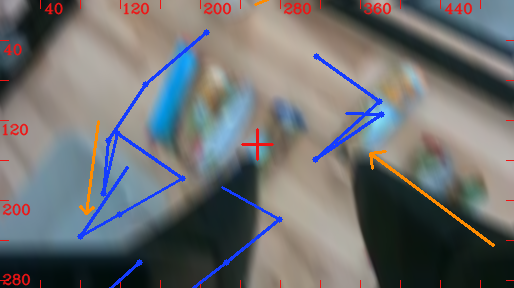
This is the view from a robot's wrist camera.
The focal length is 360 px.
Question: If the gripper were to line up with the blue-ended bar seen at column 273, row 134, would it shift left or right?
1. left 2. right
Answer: 1

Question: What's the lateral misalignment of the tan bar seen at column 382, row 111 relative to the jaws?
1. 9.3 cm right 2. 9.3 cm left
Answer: 1

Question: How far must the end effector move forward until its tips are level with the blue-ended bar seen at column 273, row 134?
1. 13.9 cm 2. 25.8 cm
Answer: 2

